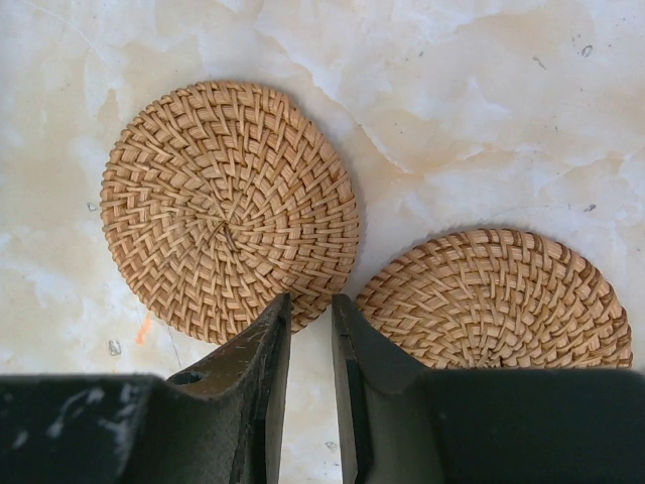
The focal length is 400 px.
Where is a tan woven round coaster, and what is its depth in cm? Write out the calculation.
Location: (229, 212)
Opposite edges: (105, 232), (350, 187)
Apparent size = sqrt((350 - 105)^2 + (232 - 187)^2) = 249 px
True size ≈ 9.5 cm
Depth = focal length * true size / apparent size = 400 * 9.5 / 249 = 15.3 cm
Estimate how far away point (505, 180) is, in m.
0.136
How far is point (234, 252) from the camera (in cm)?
14.8
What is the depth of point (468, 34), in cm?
12.7
